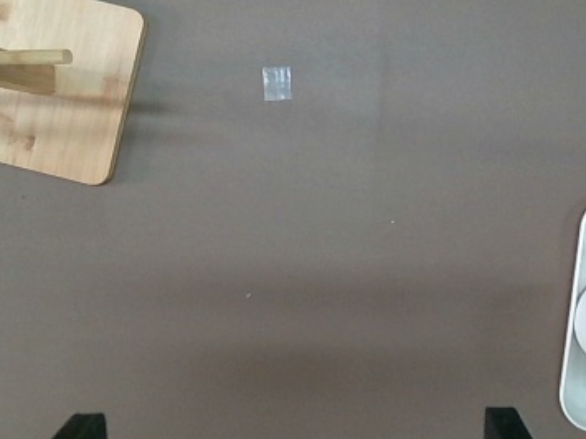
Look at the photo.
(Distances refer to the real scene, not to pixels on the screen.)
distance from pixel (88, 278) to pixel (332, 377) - 24.0 cm
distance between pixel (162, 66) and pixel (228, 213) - 14.4 cm
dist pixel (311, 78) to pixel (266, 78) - 4.0 cm
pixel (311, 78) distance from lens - 56.7 cm
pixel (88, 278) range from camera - 60.0 cm
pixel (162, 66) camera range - 57.5 cm
